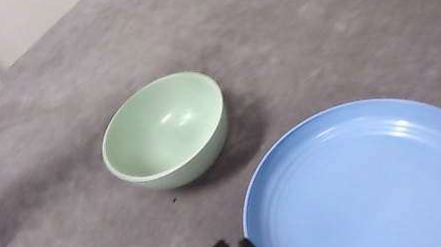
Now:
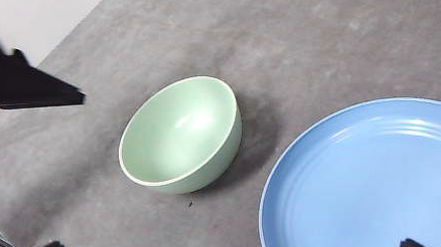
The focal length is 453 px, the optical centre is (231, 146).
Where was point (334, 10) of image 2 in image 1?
[321, 11]
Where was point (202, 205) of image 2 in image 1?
[186, 201]
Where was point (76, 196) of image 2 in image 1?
[57, 190]
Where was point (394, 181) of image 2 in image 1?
[377, 180]
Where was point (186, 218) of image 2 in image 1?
[170, 214]
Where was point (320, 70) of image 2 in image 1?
[306, 70]
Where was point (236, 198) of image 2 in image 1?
[220, 194]
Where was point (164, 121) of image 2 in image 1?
[149, 117]
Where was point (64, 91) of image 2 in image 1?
moved
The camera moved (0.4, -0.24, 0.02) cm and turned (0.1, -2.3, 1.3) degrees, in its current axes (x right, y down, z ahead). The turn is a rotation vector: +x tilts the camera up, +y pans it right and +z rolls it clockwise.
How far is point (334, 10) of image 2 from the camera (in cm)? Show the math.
Match in image 1: (321, 11)
Lens distortion: small
Without the rotation = (321, 11) rotated by (-0.1, 2.3, -1.3) degrees = (337, 8)
Shift in x = 337 - 334 = 3 px, too small to triangulate
Depth by eye: about 53.8 cm
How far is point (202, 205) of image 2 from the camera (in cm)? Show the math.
Match in image 1: (186, 201)
Lens distortion: small
Without the rotation = (186, 201) rotated by (-0.1, 2.3, -1.3) degrees = (206, 202)
Shift in x = 206 - 202 = 4 px, too small to triangulate
Depth by eye: about 45.4 cm
